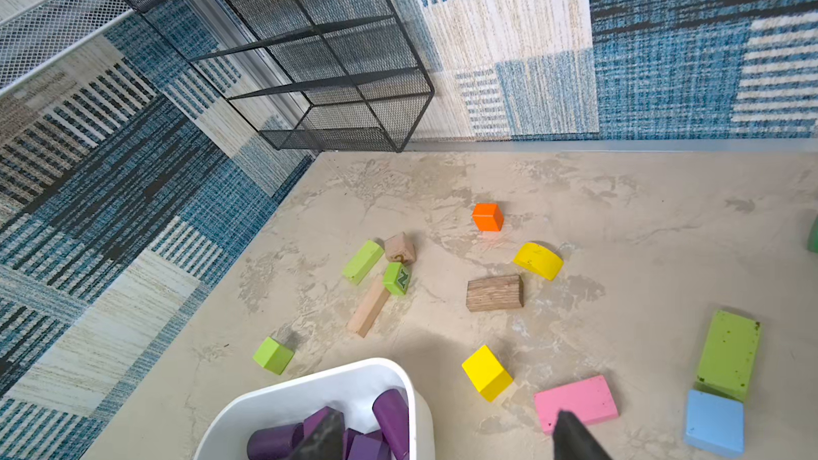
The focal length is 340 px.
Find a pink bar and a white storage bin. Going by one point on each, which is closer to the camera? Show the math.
Pink bar: pixel (585, 399), depth ~ 28.1 cm
White storage bin: pixel (344, 388), depth ~ 35.6 cm
Depths: 28.1 < 35.6
Closer to the camera: pink bar
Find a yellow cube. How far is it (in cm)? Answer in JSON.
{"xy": [487, 373], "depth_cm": 31.1}
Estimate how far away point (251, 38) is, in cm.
64.7
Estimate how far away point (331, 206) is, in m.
0.635
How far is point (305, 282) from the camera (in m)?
0.540
